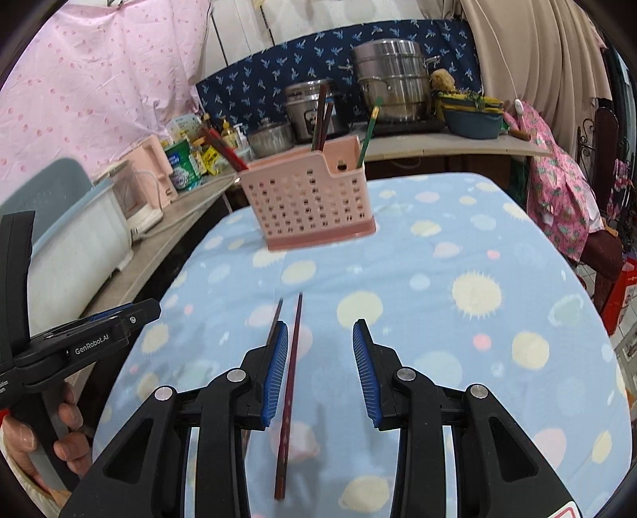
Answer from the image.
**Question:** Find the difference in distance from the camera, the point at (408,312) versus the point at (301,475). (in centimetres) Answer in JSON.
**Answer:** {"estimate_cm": 10.0}

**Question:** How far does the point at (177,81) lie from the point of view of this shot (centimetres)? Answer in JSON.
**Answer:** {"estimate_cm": 77.8}

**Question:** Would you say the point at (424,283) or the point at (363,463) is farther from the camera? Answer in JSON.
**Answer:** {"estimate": "point at (424,283)"}

